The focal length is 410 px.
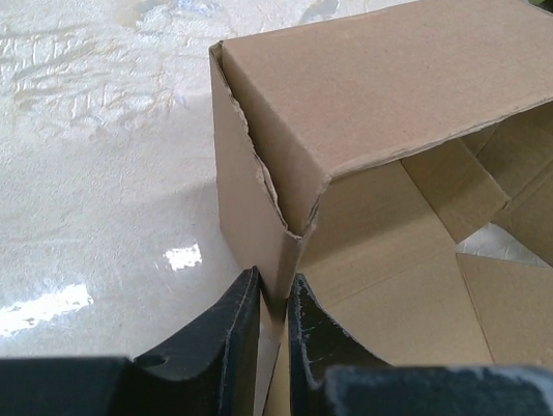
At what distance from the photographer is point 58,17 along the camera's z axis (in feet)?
0.67

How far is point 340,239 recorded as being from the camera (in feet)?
0.64

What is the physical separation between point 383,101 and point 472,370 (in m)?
0.07

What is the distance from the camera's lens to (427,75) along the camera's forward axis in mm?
103

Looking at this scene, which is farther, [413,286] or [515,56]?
[413,286]

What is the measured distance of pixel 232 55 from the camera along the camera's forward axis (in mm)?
106

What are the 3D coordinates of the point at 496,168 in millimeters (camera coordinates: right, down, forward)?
(105, -19, 187)

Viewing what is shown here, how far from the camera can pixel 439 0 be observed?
0.13m

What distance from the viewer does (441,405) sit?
3.1cm

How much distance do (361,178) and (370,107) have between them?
0.371 feet

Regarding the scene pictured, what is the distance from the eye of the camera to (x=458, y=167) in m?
0.19

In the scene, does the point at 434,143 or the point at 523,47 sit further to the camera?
the point at 523,47

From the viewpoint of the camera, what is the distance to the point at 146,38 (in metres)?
0.21

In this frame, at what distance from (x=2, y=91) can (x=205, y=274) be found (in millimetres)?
124

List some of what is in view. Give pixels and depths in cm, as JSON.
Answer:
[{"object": "wall", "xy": [260, 223], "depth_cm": 11.5}]

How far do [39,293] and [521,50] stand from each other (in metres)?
0.20

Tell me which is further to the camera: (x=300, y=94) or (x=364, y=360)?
(x=300, y=94)

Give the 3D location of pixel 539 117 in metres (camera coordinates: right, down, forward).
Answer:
(0.106, -0.036, 0.157)
